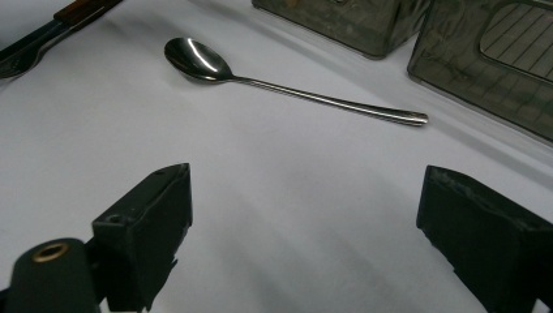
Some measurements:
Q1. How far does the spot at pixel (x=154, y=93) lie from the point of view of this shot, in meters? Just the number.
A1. 0.200

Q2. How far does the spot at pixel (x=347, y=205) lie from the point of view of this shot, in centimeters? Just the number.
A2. 13.8

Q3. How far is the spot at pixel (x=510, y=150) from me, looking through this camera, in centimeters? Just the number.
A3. 15.2

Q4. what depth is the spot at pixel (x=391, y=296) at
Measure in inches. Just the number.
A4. 4.4

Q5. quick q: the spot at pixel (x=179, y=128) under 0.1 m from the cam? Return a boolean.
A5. False

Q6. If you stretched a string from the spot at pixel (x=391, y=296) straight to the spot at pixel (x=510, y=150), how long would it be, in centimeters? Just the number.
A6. 10.8

